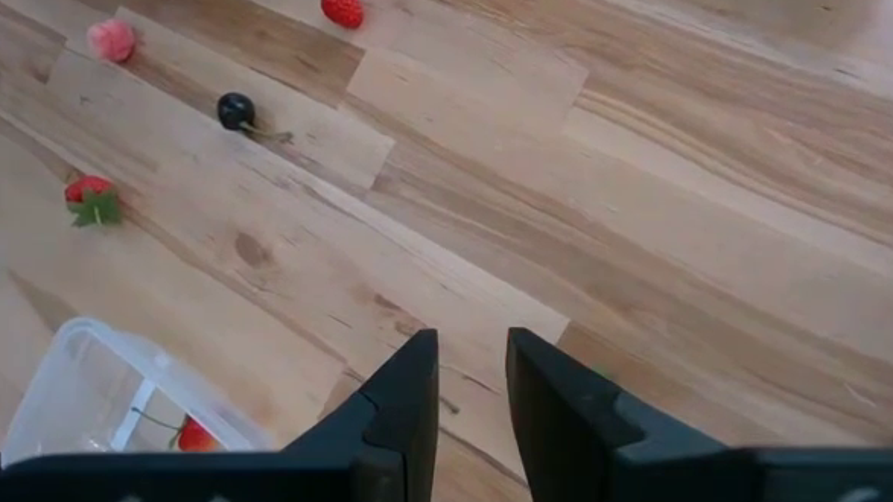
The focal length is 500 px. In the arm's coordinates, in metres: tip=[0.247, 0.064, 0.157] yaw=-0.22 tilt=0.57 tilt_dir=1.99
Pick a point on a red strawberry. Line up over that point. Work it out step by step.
Red strawberry: pixel (352, 19)
Spot straight below the gripper: (564, 326)
Gap right in the image ~ -0.129 m
Gap up in the image ~ 0.196 m
Image right, in the arm's axes = (cos(yaw), sin(yaw)) = (cos(-0.22), sin(-0.22)) = (0.976, -0.218)
Image up, in the arm's axes = (-sin(yaw), cos(yaw)) = (0.218, 0.976)
Move = gap right * image right + gap up * image up = -0.129 * (0.976, -0.218) + 0.196 * (0.218, 0.976) = (-0.083, 0.219) m
Target = tip + move = (0.247, 0.064) + (-0.083, 0.219) = (0.164, 0.283) m
Distance to move = sqrt((-0.083)**2 + 0.219**2) = 0.234 m
Already lined up (within 0.02 m)? 0.234 >= 0.02, so no
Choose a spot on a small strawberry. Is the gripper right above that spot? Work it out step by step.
Small strawberry: pixel (92, 192)
Spot straight below the gripper: (564, 326)
Gap right in the image ~ -0.324 m
Gap up in the image ~ 0.092 m
Image right, in the arm's axes = (cos(yaw), sin(yaw)) = (cos(-0.22), sin(-0.22)) = (0.976, -0.218)
Image up, in the arm's axes = (-sin(yaw), cos(yaw)) = (0.218, 0.976)
Move = gap right * image right + gap up * image up = -0.324 * (0.976, -0.218) + 0.092 * (0.218, 0.976) = (-0.296, 0.160) m
Target = tip + move = (0.247, 0.064) + (-0.296, 0.160) = (-0.049, 0.224) m
Distance to move = sqrt((-0.296)**2 + 0.160**2) = 0.336 m
Lined up (within 0.02 m)? 0.336 >= 0.02, so no
